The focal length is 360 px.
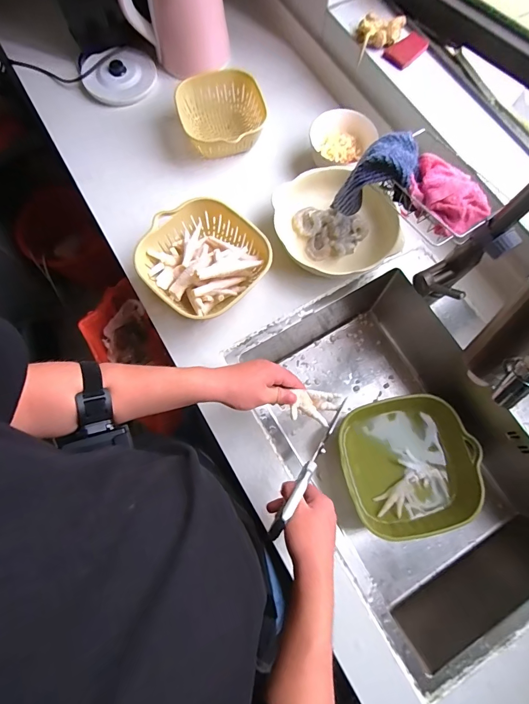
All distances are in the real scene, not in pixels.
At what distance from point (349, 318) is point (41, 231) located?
3.445ft

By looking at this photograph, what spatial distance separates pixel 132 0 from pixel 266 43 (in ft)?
0.928

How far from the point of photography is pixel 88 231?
121.7cm

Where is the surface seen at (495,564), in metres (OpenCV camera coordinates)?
(0.406, 0.374, 0.630)

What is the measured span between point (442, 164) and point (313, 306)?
291 mm

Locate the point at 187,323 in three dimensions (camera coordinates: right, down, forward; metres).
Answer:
(-0.138, -0.051, 0.647)

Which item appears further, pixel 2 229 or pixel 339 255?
pixel 2 229

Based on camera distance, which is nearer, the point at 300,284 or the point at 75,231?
the point at 300,284

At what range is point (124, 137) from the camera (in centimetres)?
77.5

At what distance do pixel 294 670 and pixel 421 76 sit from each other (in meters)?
0.930

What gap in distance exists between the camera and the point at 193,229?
646 mm

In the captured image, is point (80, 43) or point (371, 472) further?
point (80, 43)

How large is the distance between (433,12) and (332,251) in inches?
20.16

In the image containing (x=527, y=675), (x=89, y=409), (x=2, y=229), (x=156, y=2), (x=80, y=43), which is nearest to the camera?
(x=89, y=409)

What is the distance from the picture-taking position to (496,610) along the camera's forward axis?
538mm

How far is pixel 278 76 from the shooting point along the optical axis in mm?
796

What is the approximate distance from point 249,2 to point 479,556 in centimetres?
122.3

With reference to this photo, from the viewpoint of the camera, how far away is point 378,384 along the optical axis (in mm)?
801

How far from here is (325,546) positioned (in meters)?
0.403

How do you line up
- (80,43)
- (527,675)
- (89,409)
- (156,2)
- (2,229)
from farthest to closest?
1. (2,229)
2. (80,43)
3. (156,2)
4. (527,675)
5. (89,409)

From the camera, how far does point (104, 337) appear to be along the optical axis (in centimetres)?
79.8

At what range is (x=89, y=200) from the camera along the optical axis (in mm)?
736

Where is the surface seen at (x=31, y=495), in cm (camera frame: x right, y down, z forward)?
(-13.9, 8.6, 21.4)
